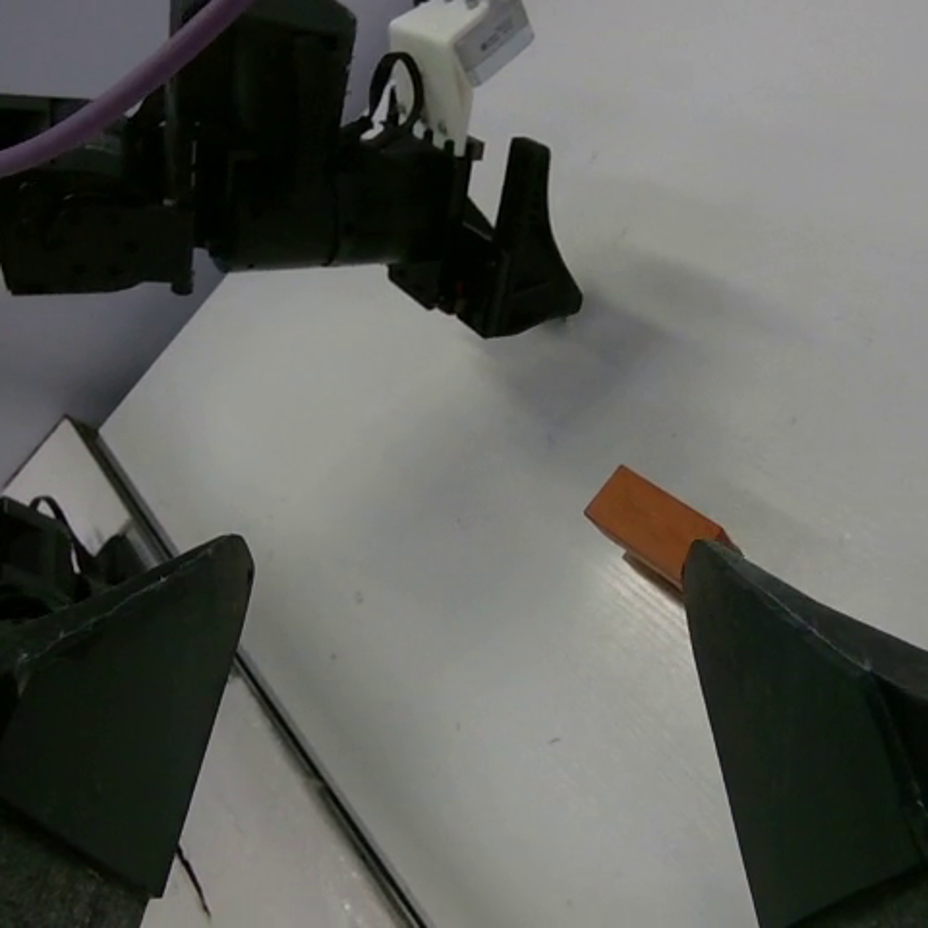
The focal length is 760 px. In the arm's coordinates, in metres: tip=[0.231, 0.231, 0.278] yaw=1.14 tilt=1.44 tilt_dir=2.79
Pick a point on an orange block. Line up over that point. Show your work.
Orange block: at (644, 521)
Going straight down, the gripper lands at: (752, 762)
Offset right in the image ≈ -0.016 m
Offset up in the image ≈ 0.092 m
Image right, in the arm's axes = (cos(yaw), sin(yaw)) = (cos(1.14), sin(1.14)) = (0.418, 0.909)
Image up, in the arm's axes = (-sin(yaw), cos(yaw)) = (-0.909, 0.418)
Move = offset right × image right + offset up × image up = -0.016 × (0.418, 0.909) + 0.092 × (-0.909, 0.418) = (-0.090, 0.024) m
Target = tip + move = (0.231, 0.231) + (-0.090, 0.024) = (0.141, 0.255) m
Distance to move = √((-0.090)² + 0.024²) = 0.093 m
Lined up already (within 0.02 m)? 0.093 ≥ 0.02, so no
